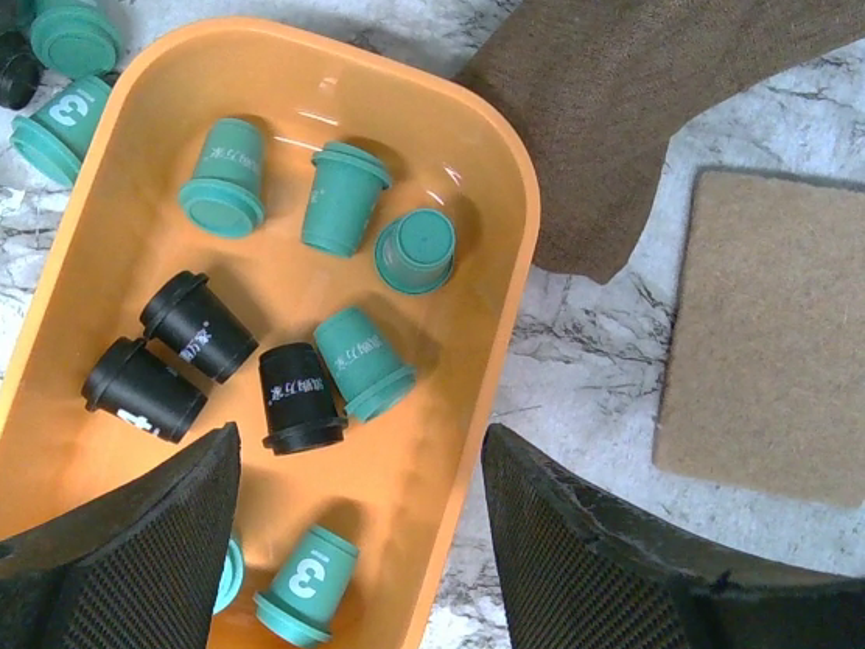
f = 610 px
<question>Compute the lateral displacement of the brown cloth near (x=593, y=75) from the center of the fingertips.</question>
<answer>8.5 cm to the right</answer>
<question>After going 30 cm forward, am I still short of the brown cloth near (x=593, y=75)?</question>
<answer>no</answer>
